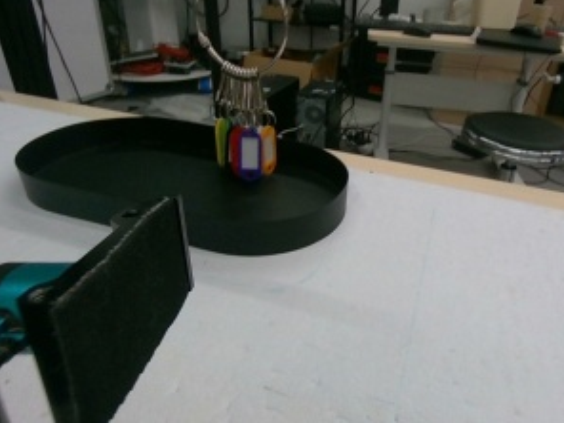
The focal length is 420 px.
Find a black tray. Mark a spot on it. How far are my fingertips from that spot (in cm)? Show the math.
Where the fingertips would meet: pixel (373, 218), depth ≈ 11.2 cm
Black tray: pixel (103, 164), depth ≈ 41.2 cm
Forward = object depth - fingertip depth = 41.2 - 11.2 = 30.0 cm
Right of the fingertips ≈ -24.5 cm
Down from the fingertips ≈ -3.5 cm
Distance = √(forward² + right² + down²) = √(30.0² + (-24.5)² + (-3.5)²) = 38.9 cm
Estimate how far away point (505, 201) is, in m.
0.400
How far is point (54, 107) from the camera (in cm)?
59.7
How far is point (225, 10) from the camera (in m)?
3.406
